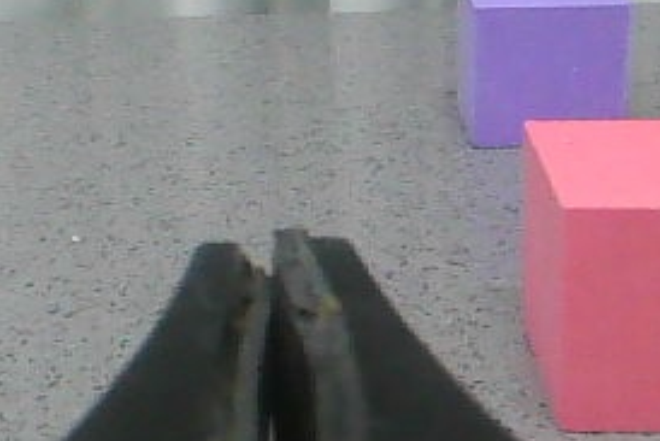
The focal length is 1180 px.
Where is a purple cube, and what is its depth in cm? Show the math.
Location: (540, 37)
Edges: (461, 60), (627, 60)
Size in the image = 627 − 461 = 166 px
True size ≈ 6.6 cm
Depth = focal length × true size / size in the image = 1180 × 6.6 / 166 = 46.9 cm
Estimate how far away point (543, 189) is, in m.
0.31
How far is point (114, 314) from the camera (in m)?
0.36
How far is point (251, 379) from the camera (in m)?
0.10
